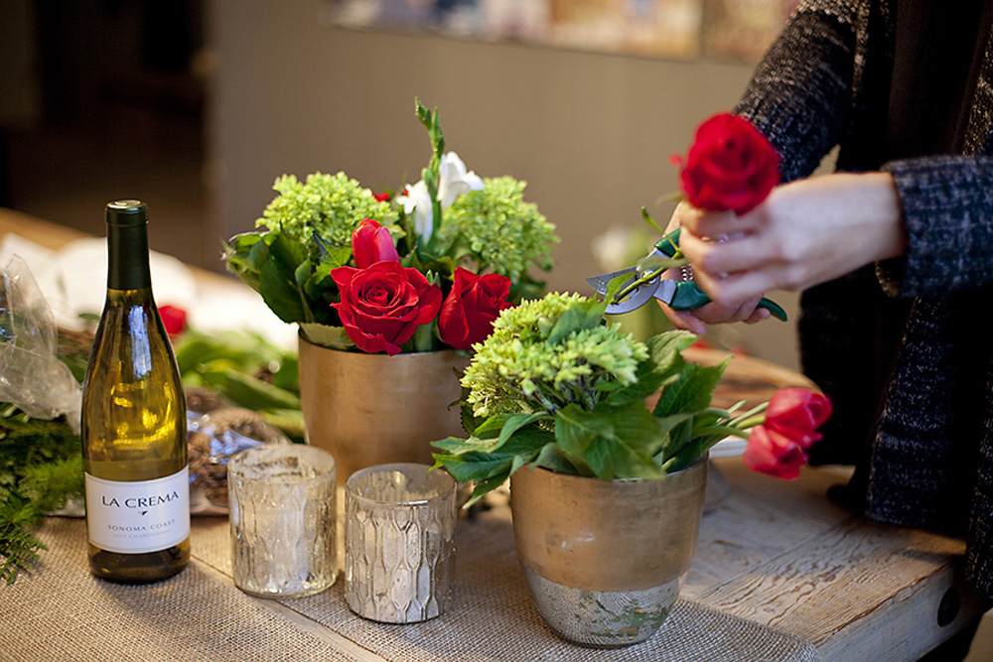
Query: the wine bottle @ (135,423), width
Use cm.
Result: roughly 8.0 cm
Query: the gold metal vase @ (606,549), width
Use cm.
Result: roughly 12.8 cm
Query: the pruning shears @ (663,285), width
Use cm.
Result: roughly 5.4 cm
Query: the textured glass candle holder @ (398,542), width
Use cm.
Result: roughly 8.2 cm
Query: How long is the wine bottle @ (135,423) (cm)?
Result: roughly 30.2 cm
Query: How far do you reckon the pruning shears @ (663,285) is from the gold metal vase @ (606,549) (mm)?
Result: roughly 224 mm
